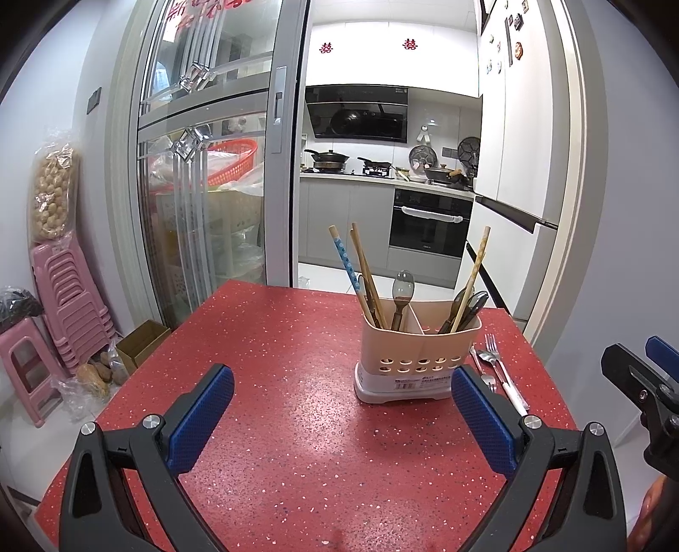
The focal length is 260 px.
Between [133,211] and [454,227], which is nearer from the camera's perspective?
[133,211]

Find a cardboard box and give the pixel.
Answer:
(142, 344)

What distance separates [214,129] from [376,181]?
1457mm

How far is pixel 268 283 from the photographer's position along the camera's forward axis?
0.696 m

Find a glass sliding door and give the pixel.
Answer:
(204, 191)

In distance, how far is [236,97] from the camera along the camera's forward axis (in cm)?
49.1

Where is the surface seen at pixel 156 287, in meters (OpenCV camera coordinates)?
(-0.792, -0.013, 0.914)

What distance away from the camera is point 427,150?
202.6 cm

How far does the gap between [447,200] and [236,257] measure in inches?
61.90

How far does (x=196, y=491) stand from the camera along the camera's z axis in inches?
7.73

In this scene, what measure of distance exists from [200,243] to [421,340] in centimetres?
71.8

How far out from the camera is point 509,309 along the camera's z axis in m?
0.659

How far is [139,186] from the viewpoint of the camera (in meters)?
0.704

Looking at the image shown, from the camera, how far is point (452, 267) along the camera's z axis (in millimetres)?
1952

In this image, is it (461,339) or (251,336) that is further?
(251,336)

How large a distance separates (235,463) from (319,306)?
394 mm

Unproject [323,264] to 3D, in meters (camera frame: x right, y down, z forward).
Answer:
(-0.166, -0.224, 2.254)

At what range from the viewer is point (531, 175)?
0.547 m

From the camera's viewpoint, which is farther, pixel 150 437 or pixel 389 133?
pixel 389 133
